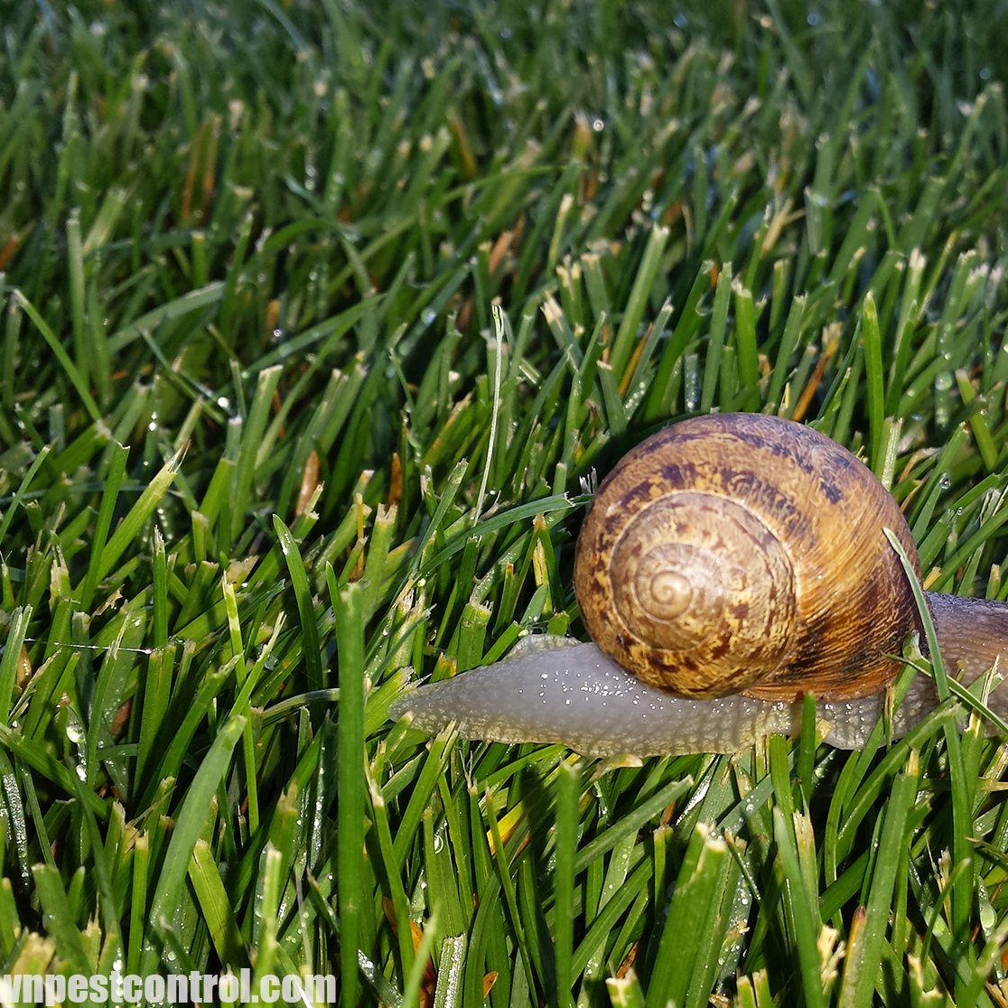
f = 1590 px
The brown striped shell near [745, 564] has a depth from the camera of one hundred forty-five millimetres.
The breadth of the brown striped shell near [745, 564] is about thirty-one millimetres.
